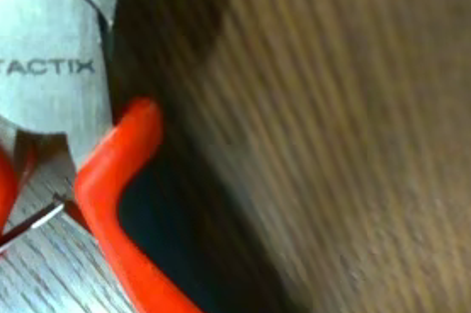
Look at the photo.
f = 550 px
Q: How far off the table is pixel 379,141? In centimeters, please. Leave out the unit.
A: 0.0
